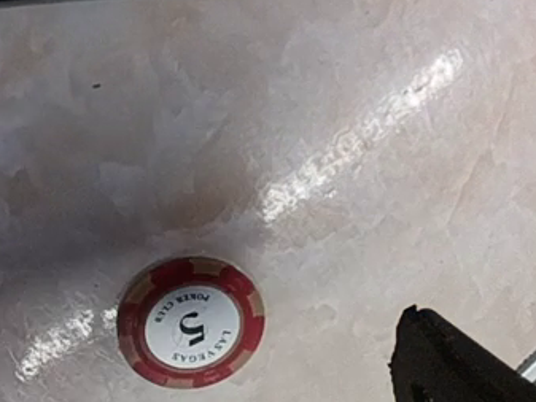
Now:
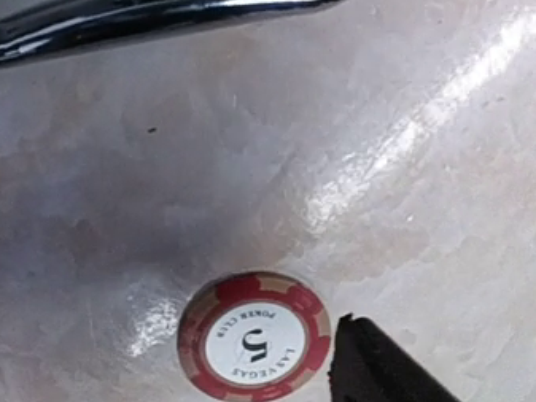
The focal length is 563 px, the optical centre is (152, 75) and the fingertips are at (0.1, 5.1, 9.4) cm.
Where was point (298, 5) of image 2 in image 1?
out of view
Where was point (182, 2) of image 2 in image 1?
out of view
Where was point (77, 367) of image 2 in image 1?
[2, 327]
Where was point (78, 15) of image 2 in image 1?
out of view
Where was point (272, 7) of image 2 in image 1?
out of view
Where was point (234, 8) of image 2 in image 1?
out of view
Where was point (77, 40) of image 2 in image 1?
out of view
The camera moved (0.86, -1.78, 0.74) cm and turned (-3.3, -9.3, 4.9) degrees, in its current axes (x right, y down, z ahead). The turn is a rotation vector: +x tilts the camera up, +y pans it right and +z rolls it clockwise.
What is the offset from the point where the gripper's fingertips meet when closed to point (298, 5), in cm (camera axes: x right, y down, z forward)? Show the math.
Match in image 1: out of view, so can't triangulate
Depth by eye ≈ 11.7 cm
Right of the camera = (x − centre x) × depth / focal length = (298 − 152) × 11.7 / 563 = 3.0 cm
Down from the camera = (y − centre y) × depth / focal length = (5 − 75) × 11.7 / 563 = -1.5 cm
Offset = (right, down, depth) − fingertips = (3.0, -1.5, 11.7) − (0.1, 5.1, 9.4) = (2.9, -6.6, 2.3) cm
Between the fingers? no
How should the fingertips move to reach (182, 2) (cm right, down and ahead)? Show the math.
Match in image 1: out of view, so can't triangulate
Depth by eye ≈ 11.7 cm
Right of the camera = (x − centre x) × depth / focal length = (182 − 152) × 11.7 / 563 = 0.6 cm
Down from the camera = (y − centre y) × depth / focal length = (2 − 75) × 11.7 / 563 = -1.5 cm
Offset = (right, down, depth) − fingertips = (0.6, -1.5, 11.7) − (0.1, 5.1, 9.4) = (0.5, -6.6, 2.3) cm
Between the fingers? no
